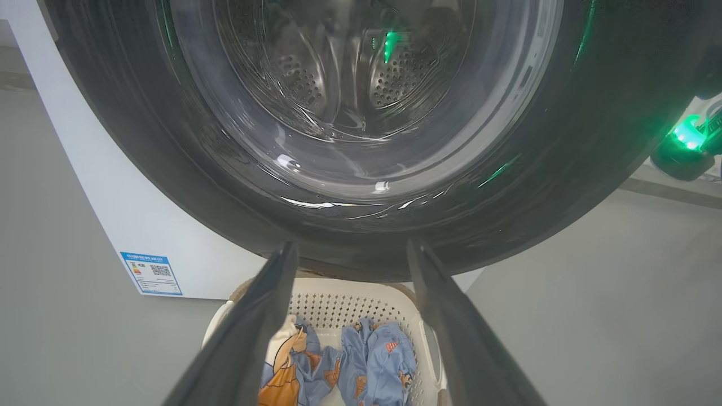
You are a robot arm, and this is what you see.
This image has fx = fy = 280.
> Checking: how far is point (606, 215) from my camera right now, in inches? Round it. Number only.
40
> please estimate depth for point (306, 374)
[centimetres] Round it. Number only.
38
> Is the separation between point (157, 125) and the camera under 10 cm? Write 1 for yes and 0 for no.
0
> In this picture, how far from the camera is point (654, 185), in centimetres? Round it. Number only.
122
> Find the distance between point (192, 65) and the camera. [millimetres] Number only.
251
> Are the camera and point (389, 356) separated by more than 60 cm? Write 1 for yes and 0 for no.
0
